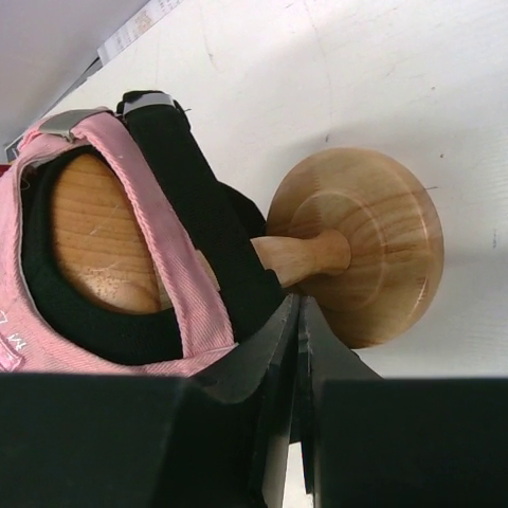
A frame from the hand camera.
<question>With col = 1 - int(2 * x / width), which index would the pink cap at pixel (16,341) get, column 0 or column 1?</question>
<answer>column 1</answer>
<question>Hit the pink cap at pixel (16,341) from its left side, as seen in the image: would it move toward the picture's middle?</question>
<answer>yes</answer>
